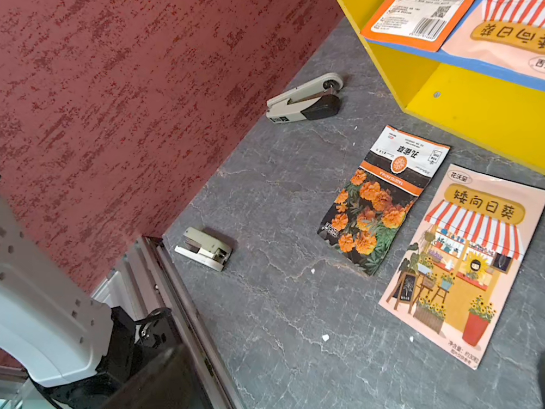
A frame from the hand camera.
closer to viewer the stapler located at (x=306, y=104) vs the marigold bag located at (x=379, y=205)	the marigold bag
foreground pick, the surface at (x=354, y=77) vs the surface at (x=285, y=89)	the surface at (x=354, y=77)
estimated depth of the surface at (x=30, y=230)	71 cm
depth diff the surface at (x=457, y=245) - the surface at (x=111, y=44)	-28 cm
